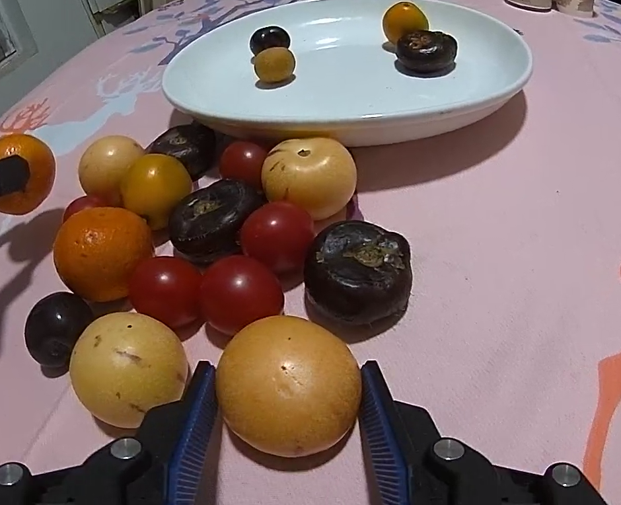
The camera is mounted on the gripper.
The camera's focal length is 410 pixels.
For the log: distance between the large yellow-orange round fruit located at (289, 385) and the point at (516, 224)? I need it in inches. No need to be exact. 5in or so.
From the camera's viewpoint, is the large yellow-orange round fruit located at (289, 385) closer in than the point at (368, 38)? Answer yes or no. yes
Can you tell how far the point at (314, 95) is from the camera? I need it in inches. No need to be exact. Approximately 10in.
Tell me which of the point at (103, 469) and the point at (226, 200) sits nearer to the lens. The point at (103, 469) is closer to the camera.
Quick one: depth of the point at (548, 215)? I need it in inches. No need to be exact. Somewhere near 7in.
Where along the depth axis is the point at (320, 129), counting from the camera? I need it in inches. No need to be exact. That's 7in.
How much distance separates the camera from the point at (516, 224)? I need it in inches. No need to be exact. Estimated at 7in.
